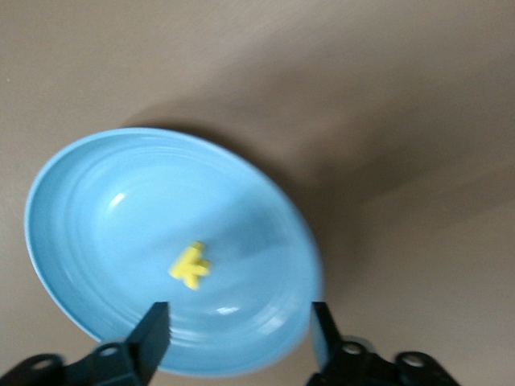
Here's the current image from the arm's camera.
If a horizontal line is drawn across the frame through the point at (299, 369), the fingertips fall above it.
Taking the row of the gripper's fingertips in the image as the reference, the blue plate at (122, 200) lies above it.
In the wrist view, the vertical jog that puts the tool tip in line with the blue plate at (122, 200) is 6 centimetres up.
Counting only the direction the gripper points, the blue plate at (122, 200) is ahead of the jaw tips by 5 centimetres.
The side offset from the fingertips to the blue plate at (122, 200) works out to 8 centimetres to the left.
